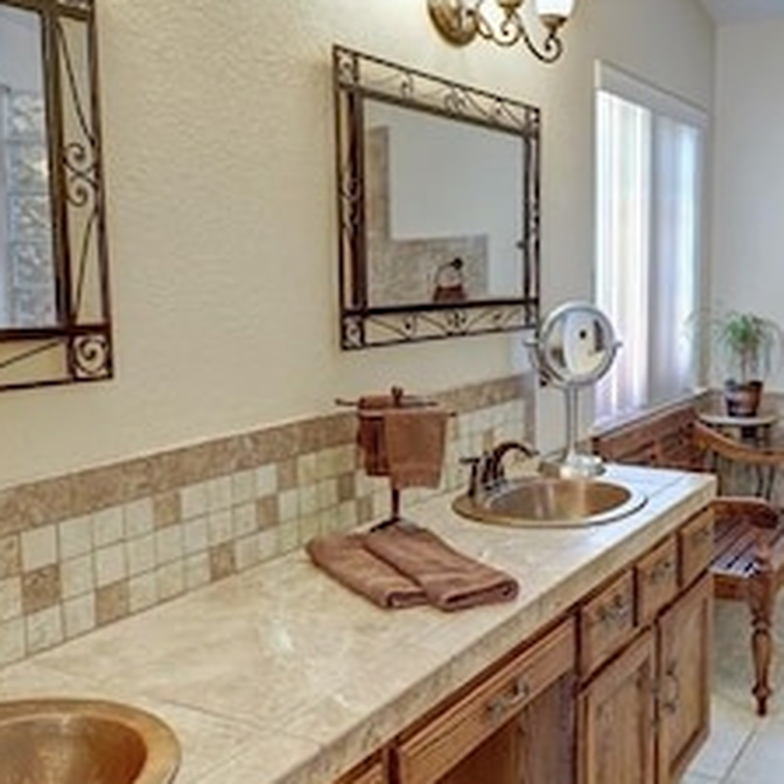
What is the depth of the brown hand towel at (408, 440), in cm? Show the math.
Edges: (355, 436), (449, 436)
True size ≈ 18.7 cm
Size in the image = 449 - 355 = 94 px
Focal length ≈ 960 px
Distance = focal length · true size / size in the image = 960 · 18.7 / 94 = 191.0 cm
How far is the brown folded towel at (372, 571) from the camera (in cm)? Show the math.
Edges: (322, 536), (402, 608)
True size ≈ 19.1 cm
Size in the image = √((402 - 322)² + (608 - 536)²) = 108 px
Distance = focal length · true size / size in the image = 960 · 19.1 / 108 = 169.8 cm
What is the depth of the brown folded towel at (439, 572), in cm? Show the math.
Edges: (369, 528), (502, 602)
True size ≈ 26.9 cm
Size in the image = √((502 - 369)² + (602 - 528)²) = 152 px
Distance = focal length · true size / size in the image = 960 · 26.9 / 152 = 169.9 cm
